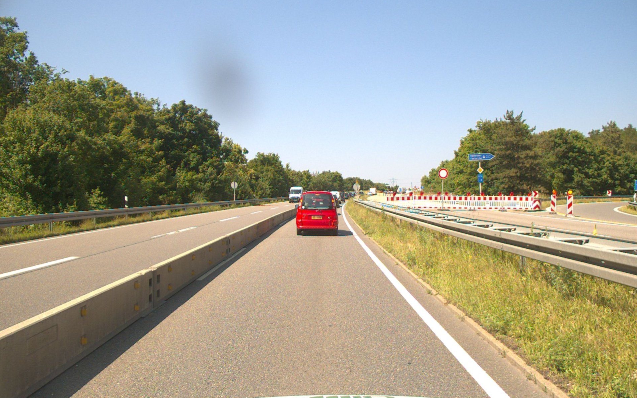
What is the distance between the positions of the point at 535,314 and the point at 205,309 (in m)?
4.11

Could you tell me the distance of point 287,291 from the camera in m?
8.67

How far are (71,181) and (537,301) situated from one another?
87.6 ft

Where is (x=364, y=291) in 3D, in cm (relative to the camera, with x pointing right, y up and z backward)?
(75, -142, -873)

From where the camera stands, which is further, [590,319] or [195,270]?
[195,270]

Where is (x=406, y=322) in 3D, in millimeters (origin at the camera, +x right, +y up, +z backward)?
(1065, -1422, -6524)

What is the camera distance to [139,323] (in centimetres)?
646

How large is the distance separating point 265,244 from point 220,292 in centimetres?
845

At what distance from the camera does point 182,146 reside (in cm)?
6498

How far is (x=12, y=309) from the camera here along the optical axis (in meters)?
7.33

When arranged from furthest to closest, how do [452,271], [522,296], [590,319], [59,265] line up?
[59,265] → [452,271] → [522,296] → [590,319]

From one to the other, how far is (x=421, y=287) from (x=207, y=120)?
6143 centimetres

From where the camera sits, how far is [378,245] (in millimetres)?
16558

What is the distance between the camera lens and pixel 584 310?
5.83 m

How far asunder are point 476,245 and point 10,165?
2487cm

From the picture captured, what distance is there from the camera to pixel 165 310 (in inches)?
283

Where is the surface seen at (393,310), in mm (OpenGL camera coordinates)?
(1014, -1440, -7300)

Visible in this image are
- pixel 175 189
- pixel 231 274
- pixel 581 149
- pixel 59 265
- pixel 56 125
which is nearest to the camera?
pixel 231 274

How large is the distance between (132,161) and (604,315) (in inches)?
1534

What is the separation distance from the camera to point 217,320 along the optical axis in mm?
6671

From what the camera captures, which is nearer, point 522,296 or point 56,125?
point 522,296

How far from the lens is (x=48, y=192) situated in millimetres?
27244

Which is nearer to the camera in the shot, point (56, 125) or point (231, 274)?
point (231, 274)
